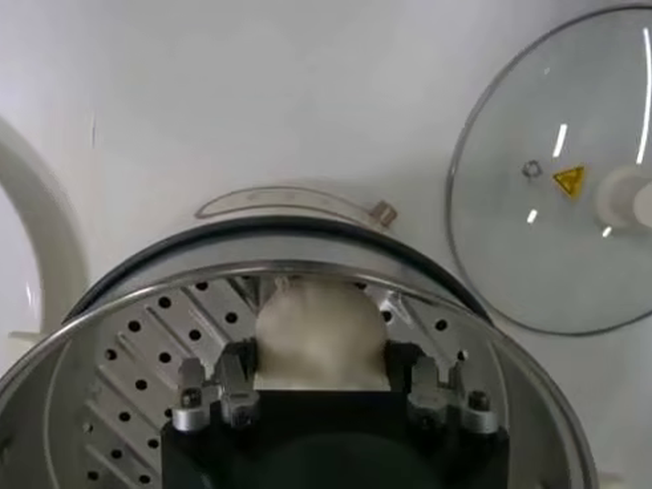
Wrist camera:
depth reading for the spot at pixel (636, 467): 0.511 m
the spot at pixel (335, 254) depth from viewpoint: 0.179 m
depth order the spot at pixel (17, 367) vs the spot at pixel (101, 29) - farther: The spot at pixel (101, 29)
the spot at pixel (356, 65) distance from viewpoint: 0.350 m
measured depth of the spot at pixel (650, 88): 0.386 m
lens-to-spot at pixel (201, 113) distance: 0.343 m
